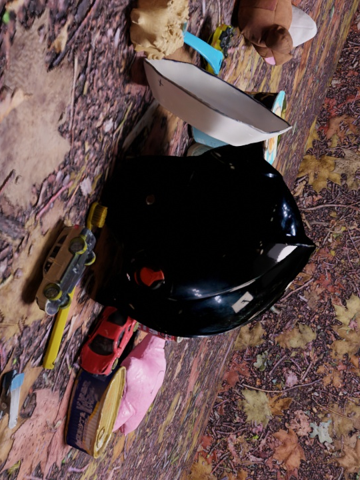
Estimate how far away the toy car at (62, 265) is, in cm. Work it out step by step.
Edges: (88, 229), (38, 307)
Real size ≈ 9.0 cm
Size in pixels = √((88 − 38)² + (307 − 229)²) = 93 px
Focal length ≈ 610 px
Distance = focal length × real size ÷ size in pixels = 610 × 9.0 ÷ 93 = 59.0 cm
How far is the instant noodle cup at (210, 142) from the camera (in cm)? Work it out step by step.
Edges: (190, 136), (278, 136)
Real size ≈ 13.0 cm
Size in pixels = 278 − 190 = 88 px
Distance = focal length × real size ÷ size in pixels = 610 × 13.0 ÷ 88 = 90.1 cm
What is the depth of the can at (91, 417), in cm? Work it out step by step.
Edges: (120, 366), (95, 457)
Real size ≈ 12.8 cm
Size in pixels = √((120 − 95)² + (457 − 366)²) = 94 px
Distance = focal length × real size ÷ size in pixels = 610 × 12.8 ÷ 94 = 83.1 cm
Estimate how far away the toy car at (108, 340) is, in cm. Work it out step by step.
Edges: (123, 314), (89, 372)
Real size ≈ 8.8 cm
Size in pixels = √((123 − 89)² + (372 − 314)²) = 67 px
Distance = focal length × real size ÷ size in pixels = 610 × 8.8 ÷ 67 = 80.1 cm
